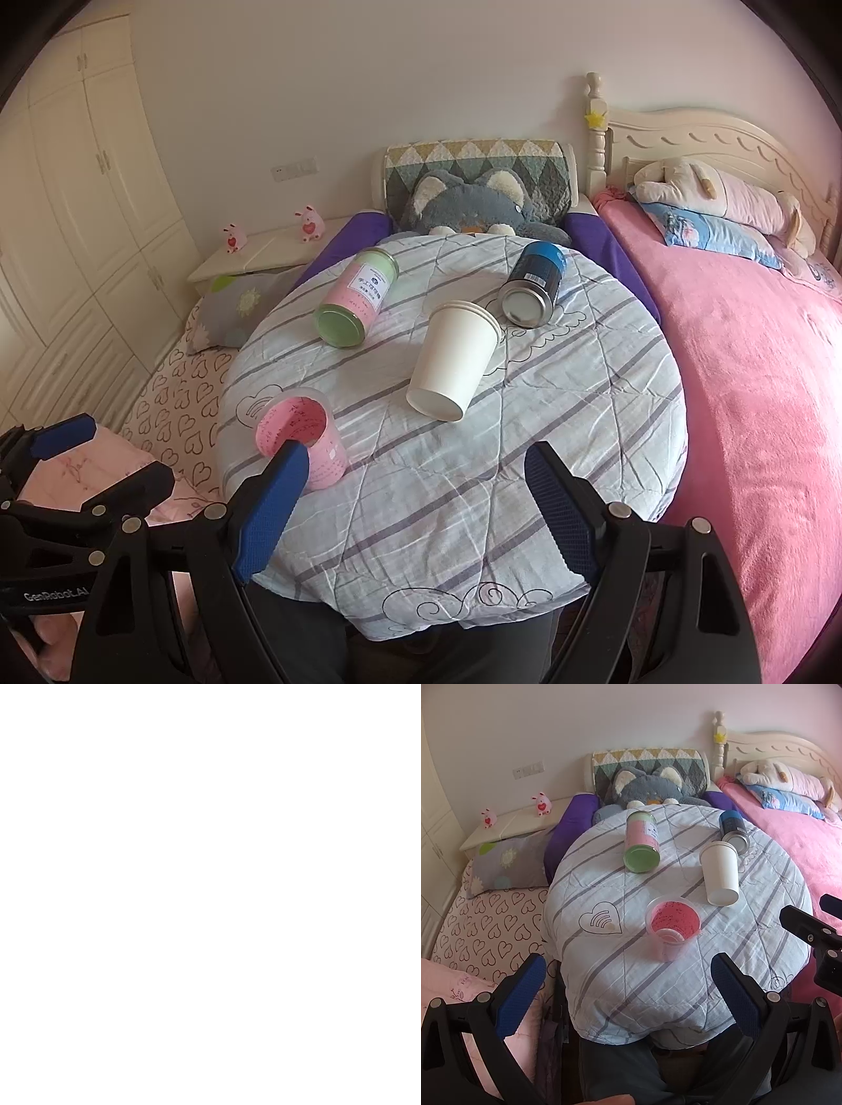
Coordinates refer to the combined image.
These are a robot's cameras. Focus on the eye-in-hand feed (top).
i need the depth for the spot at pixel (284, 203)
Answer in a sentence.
By my estimate, the spot at pixel (284, 203) is 139.9 cm from the camera.
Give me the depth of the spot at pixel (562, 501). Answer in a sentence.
From where the picture was taken, the spot at pixel (562, 501) is about 8.0 cm away.
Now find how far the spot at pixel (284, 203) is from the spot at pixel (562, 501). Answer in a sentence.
The estimated distance from the spot at pixel (284, 203) to the spot at pixel (562, 501) is 171.0 cm.
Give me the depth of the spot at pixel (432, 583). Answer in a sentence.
The camera is separated from the spot at pixel (432, 583) by 19.1 cm.
